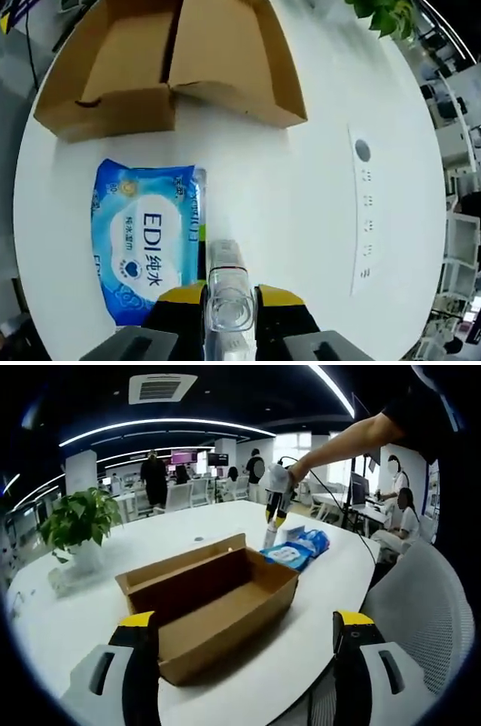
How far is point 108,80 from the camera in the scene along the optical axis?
202 mm

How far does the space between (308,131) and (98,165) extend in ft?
0.938

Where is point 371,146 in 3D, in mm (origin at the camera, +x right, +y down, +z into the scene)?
(246, -69, 298)

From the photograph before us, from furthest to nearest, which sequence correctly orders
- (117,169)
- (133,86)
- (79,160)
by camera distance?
(79,160)
(117,169)
(133,86)

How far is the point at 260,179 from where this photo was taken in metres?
0.233

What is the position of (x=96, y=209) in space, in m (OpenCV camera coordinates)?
(-0.146, 0.026, 0.155)

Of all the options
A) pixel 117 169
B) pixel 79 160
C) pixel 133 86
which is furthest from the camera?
pixel 79 160

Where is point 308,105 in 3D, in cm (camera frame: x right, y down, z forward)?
(10.7, -11.7, 27.2)

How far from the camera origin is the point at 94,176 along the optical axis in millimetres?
185

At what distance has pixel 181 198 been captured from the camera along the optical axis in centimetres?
17.2

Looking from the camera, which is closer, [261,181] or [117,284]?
[117,284]

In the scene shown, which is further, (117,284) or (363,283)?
(363,283)

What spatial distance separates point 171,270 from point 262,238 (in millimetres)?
113

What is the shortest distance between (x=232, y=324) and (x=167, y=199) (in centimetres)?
12.4

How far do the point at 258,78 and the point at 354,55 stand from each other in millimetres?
352

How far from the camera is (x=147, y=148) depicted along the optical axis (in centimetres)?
20.7

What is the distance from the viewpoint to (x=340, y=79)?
309mm

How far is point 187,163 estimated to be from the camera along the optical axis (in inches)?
8.47

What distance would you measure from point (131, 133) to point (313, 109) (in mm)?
261

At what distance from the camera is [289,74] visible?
0.230 metres

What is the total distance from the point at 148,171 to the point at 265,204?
0.137 metres

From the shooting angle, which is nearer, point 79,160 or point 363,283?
point 79,160

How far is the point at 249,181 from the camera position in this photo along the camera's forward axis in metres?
0.229
